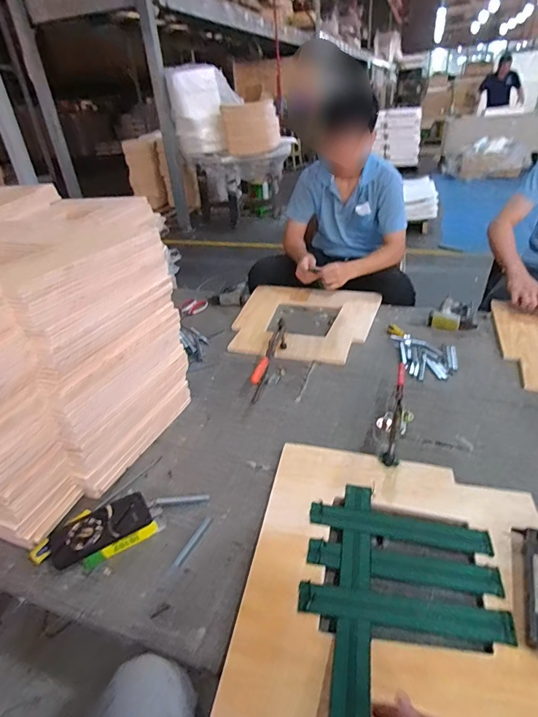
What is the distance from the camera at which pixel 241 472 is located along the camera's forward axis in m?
0.85

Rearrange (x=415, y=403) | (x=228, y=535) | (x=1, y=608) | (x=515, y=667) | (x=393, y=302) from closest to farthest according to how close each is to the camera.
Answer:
(x=515, y=667)
(x=228, y=535)
(x=415, y=403)
(x=1, y=608)
(x=393, y=302)

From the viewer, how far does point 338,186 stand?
63.18 inches

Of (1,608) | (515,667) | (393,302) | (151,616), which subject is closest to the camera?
(515,667)

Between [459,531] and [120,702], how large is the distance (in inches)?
22.33

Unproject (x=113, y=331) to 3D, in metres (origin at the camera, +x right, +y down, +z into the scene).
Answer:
(-0.299, -0.051, 0.783)

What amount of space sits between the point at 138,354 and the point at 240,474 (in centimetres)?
32.7

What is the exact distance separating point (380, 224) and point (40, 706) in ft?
5.81

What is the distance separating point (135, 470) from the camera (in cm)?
88.8

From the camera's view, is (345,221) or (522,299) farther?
(345,221)

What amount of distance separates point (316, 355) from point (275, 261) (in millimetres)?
619

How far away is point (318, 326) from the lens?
54.11 inches

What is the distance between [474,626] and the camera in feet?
1.89

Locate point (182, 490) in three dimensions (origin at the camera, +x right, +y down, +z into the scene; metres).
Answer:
(-0.175, 0.268, 0.825)

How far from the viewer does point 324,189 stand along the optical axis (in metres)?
1.64

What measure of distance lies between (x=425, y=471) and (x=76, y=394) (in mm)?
678

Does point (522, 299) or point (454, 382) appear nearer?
point (454, 382)

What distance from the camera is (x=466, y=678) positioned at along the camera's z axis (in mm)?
527

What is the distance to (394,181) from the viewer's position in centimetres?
156.1

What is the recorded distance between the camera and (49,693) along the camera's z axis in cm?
97.8

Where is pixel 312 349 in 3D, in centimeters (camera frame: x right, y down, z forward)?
(13.2, -2.8, 124.5)

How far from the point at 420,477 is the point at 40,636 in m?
1.06
